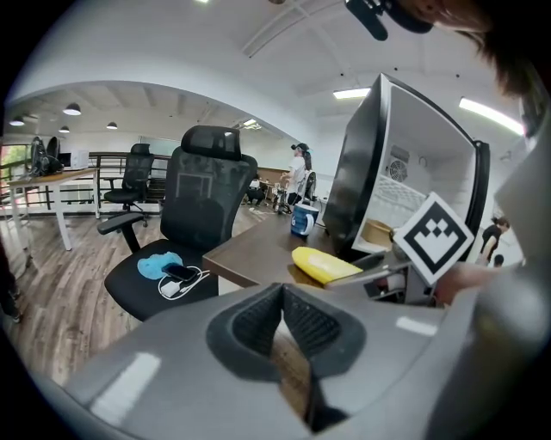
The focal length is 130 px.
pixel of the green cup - not in frame
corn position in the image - (x=323, y=265)
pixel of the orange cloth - not in the image
